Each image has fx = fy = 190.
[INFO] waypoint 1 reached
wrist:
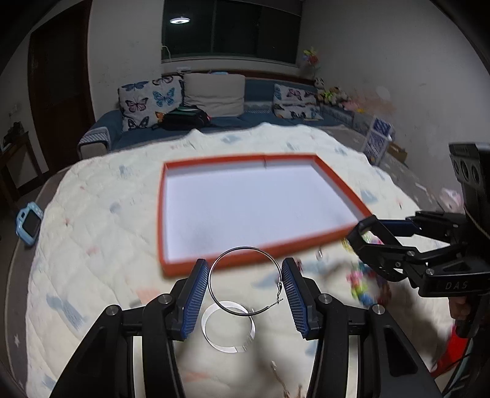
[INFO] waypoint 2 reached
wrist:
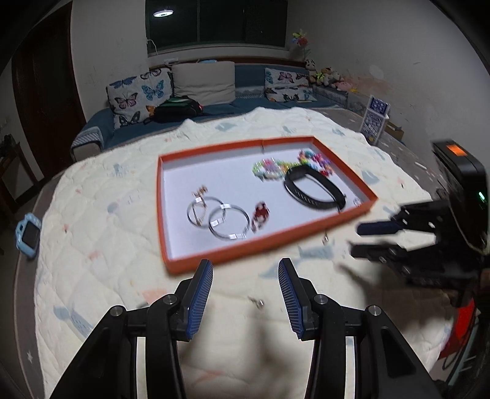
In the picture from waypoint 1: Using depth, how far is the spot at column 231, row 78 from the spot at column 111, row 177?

171.4 centimeters.

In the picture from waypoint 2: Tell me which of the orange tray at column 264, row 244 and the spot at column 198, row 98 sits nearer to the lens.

The orange tray at column 264, row 244.

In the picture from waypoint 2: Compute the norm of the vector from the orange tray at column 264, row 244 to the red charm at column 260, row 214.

5.3 centimeters.

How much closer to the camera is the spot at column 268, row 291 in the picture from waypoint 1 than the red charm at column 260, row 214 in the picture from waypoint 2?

5.2 centimeters.

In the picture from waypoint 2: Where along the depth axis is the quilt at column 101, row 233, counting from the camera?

20.9 centimeters.

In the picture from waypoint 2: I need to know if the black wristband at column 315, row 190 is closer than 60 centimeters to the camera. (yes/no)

Yes.

